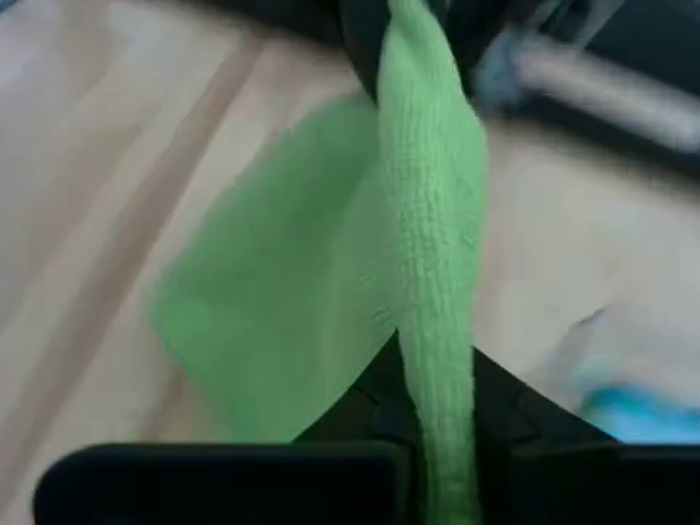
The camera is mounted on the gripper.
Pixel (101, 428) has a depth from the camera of 23.2 cm.
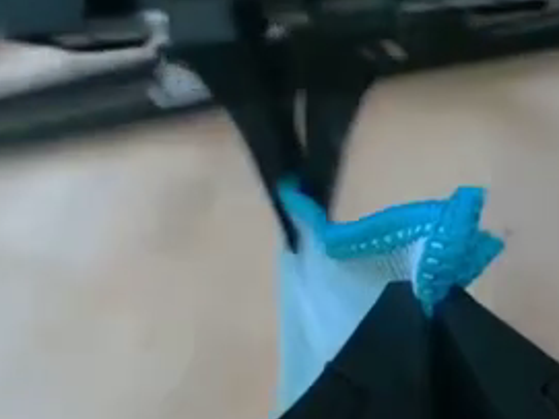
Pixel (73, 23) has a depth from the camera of 21.5 cm.
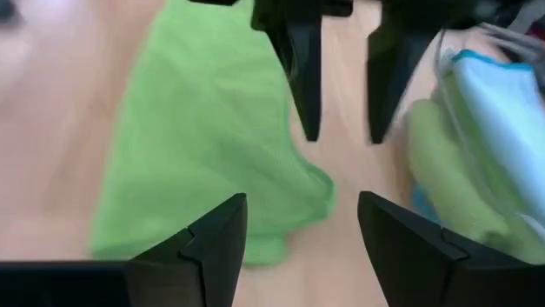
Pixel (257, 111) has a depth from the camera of 27.0 cm.
